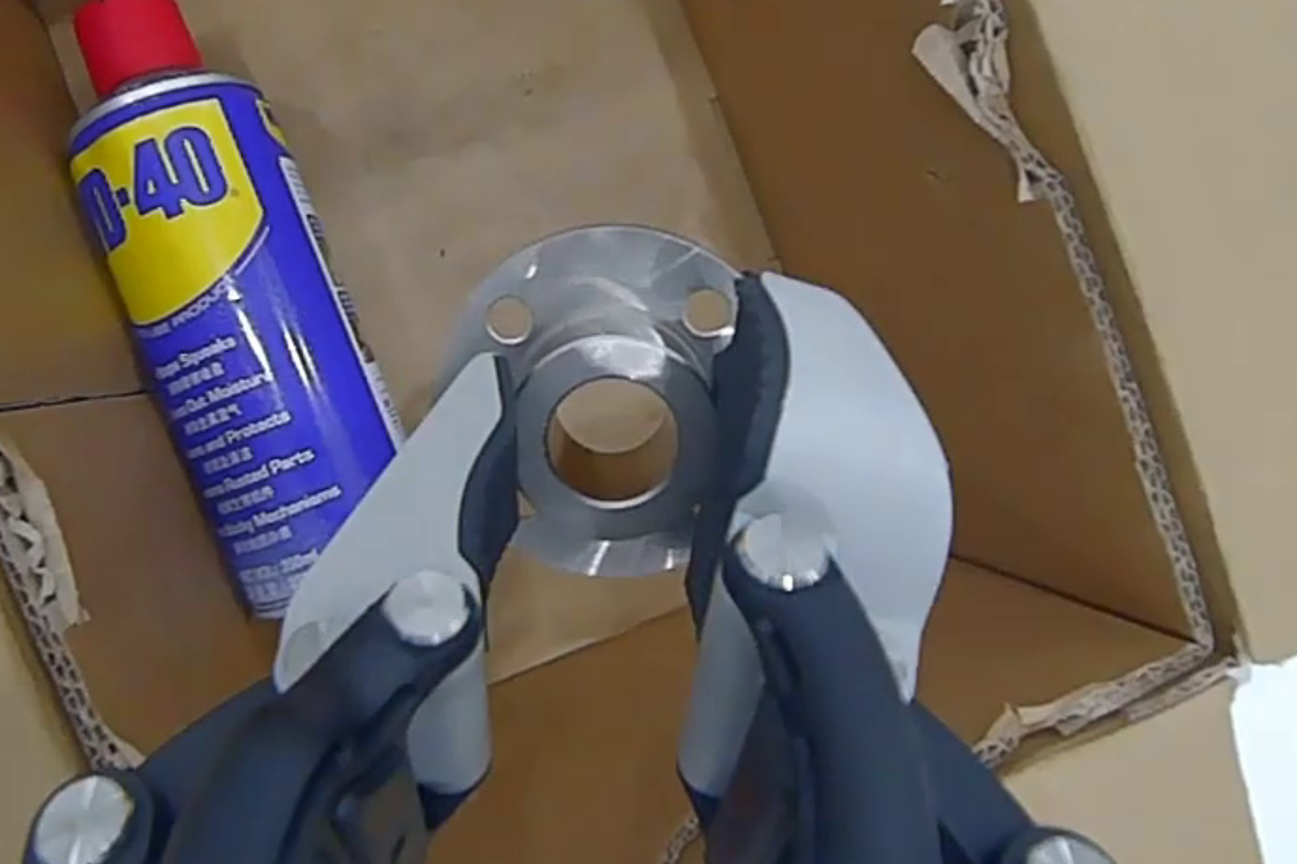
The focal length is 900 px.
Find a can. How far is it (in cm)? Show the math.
Position in the image: (262, 371)
Opposite edges: (131, 329), (327, 251)
Apparent span = √((327 - 131)² + (329 - 251)²) = 211 px
Physical span ≈ 6.0 cm
Depth = focal length · physical span / apparent span = 900 · 6.0 / 211 = 25.6 cm
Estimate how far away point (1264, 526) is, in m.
0.191
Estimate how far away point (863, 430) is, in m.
0.099
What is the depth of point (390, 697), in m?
0.083
